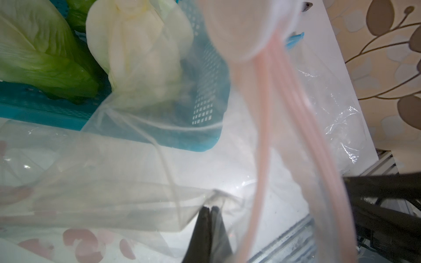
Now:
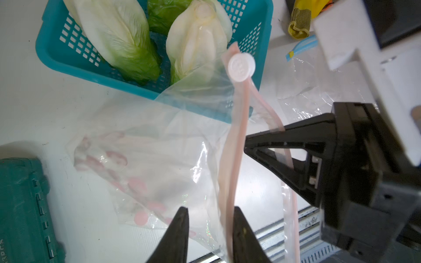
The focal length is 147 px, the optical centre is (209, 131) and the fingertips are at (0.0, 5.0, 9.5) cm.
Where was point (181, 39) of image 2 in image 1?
[105, 42]
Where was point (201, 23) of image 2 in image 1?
[126, 17]
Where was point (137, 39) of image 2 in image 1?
[42, 42]
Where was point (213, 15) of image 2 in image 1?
[144, 5]
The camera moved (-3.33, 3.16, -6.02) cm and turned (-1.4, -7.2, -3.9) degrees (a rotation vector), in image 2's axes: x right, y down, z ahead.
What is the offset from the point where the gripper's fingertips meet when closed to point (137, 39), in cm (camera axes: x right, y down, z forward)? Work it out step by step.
In image 1: (42, 42)
Lens distortion: small
Without the rotation = (42, 42) rotated by (1.4, 7.2, 3.9) degrees = (83, 38)
Parallax in x = 83 - 137 = -54 px
Pixels from centre = 83 - 209 = -126 px
Depth = (focal length * move right - pixels from centre * move ahead) / parallax = (147 * (-3.33) - (-126) * (-6.02)) / (-54) = (-489.51 - 758.52) / (-54) = -1248.03 / (-54) = 23.1 cm
Right of the camera: about -11.4 cm
Down from the camera: about -13.6 cm
Offset = (right, down, depth) - fingertips = (-11.4, -13.6, 23.1) - (0.0, 5.0, 9.5) = (-11.4, -18.6, 13.6) cm
Between the fingers? no
